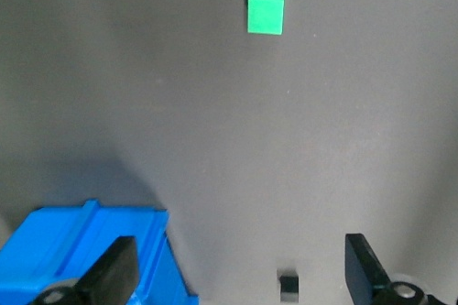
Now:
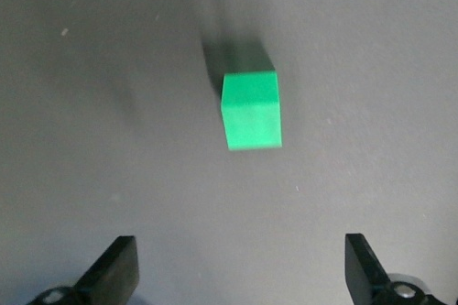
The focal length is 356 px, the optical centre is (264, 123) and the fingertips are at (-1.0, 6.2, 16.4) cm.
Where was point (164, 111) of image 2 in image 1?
[209, 10]
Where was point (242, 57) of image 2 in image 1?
out of view
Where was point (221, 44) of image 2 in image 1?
out of view
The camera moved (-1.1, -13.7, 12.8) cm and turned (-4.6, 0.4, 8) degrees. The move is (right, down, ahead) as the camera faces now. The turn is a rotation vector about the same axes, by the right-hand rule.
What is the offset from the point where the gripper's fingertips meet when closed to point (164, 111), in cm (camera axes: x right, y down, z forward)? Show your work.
Match in image 1: (209, 10)
Lens distortion: small
Without the rotation = (209, 10) rotated by (4.6, -0.4, -8) degrees = (187, -13)
Parallax in y = -13 − 111 = -124 px
Pixels from centre = -13 − 123 = -136 px
Depth = (focal length × move down − pixels from centre × move ahead) ÷ parallax = (356 × (-13.7) − (-136) × 12.8) ÷ (-124) = (-4877.2 − (-1740.8)) ÷ (-124) = -3136.4 ÷ (-124) = 25.3 cm
Right of the camera = (x − centre x) × depth ÷ focal length = (164 − 264) × 25.3 ÷ 356 = -7.1 cm
Down from the camera = (y − centre y) × depth ÷ focal length = (111 − 123) × 25.3 ÷ 356 = -0.9 cm
Offset = (right, down, depth) − fingertips = (-7.1, -0.9, 25.3) − (-1.0, 6.2, 16.4) = (-6.1, -7.1, 8.9) cm
Is that point where the fingertips would close? no
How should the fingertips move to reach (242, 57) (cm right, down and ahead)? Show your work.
Match in image 1: out of view, so can't triangulate
Depth ≈ 22.6 cm
Right of the camera = (x − centre x) × depth ÷ focal length = (242 − 264) × 22.6 ÷ 356 = -1.4 cm
Down from the camera = (y − centre y) × depth ÷ focal length = (57 − 123) × 22.6 ÷ 356 = -4.2 cm
Offset = (right, down, depth) − fingertips = (-1.4, -4.2, 22.6) − (-1.0, 6.2, 16.4) = (-0.4, -10.4, 6.2) cm
Is that point where the fingertips would close? no
